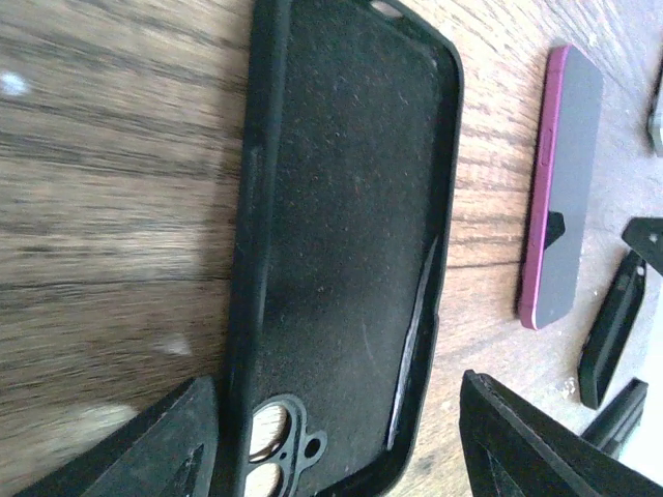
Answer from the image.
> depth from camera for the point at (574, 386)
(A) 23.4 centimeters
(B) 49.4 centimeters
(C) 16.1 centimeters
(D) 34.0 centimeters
(D)
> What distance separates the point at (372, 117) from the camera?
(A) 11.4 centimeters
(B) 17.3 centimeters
(A)
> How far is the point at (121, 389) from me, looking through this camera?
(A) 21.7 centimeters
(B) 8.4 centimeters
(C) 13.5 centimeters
(B)
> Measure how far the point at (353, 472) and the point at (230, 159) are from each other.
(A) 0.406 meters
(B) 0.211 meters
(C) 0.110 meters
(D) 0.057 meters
(C)
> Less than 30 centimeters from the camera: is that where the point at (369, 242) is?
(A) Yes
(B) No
(A)
